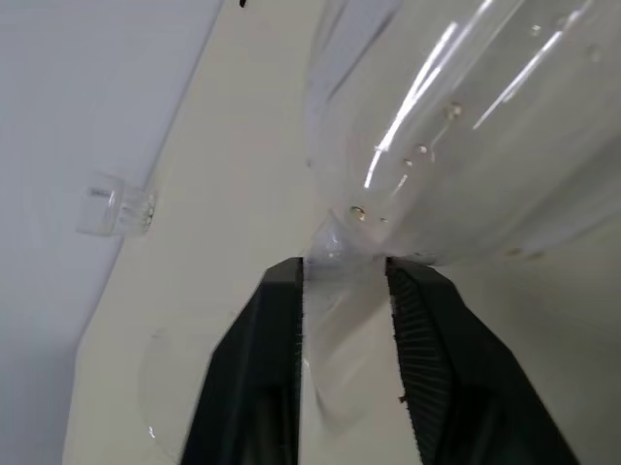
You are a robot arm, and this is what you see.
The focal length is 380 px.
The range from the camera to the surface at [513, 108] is 12.3 centimetres.
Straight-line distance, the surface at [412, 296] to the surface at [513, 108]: 8.3 centimetres.
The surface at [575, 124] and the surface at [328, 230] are 8.3 centimetres apart.
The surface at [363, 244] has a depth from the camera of 9.6 centimetres.
